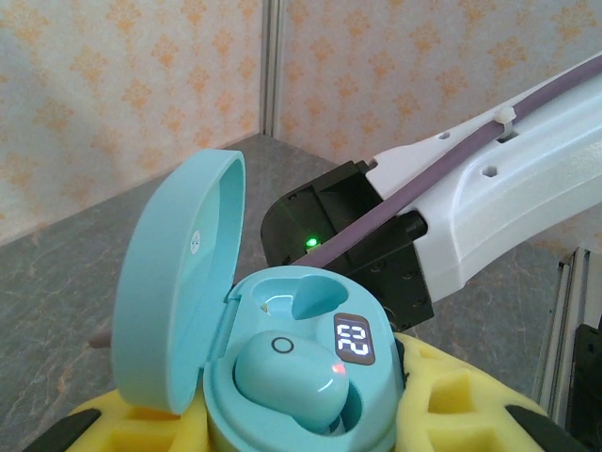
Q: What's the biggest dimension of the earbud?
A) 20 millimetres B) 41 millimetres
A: A) 20 millimetres
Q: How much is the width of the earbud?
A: 13 millimetres.
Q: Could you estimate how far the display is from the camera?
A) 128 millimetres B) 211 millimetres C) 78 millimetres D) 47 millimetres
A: C) 78 millimetres
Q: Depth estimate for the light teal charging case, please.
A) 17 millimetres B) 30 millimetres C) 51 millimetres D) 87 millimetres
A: C) 51 millimetres
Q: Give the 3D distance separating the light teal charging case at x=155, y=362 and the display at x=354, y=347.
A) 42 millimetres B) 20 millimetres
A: A) 42 millimetres
